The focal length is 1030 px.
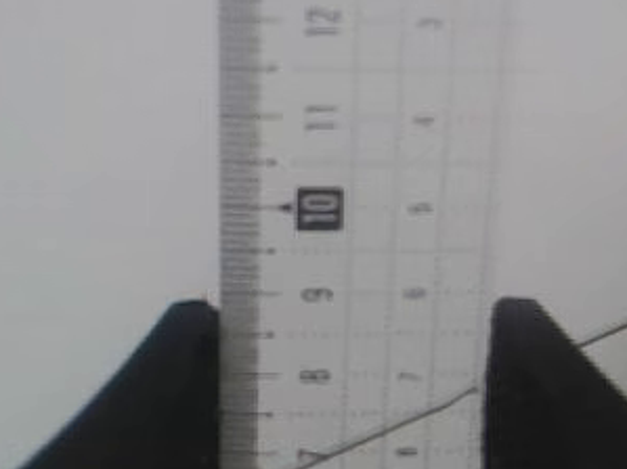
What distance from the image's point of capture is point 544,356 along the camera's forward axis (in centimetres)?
10.3

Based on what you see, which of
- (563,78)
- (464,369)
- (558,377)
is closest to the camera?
(558,377)

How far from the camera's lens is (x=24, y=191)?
38.7 cm

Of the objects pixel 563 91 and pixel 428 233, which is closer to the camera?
pixel 428 233

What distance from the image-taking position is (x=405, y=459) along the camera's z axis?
0.405 ft

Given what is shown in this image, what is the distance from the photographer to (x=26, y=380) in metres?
0.329

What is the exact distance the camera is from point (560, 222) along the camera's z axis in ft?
1.278

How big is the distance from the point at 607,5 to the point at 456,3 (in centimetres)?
42.7

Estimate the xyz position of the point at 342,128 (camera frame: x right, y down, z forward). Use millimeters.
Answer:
(3, -11, 108)

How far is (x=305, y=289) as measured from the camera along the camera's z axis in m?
0.115

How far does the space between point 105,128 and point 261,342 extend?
0.313 metres

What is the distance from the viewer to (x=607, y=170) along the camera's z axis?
0.412 meters

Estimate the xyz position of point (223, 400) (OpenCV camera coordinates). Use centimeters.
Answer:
(-1.0, 1.8, 11.9)

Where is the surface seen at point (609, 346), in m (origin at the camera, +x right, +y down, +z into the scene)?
(0.098, 0.037, 0.349)

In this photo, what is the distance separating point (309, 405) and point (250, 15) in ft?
0.147

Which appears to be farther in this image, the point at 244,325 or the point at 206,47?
the point at 206,47

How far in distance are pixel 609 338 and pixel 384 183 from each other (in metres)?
0.262

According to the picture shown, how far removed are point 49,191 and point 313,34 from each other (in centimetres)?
30.0

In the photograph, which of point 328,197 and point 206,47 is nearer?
point 328,197

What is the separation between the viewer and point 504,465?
0.111 meters

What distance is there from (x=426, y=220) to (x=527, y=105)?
340mm

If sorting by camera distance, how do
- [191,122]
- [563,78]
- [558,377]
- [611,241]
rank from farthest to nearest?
[563,78] → [191,122] → [611,241] → [558,377]

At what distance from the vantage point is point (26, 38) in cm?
45.6
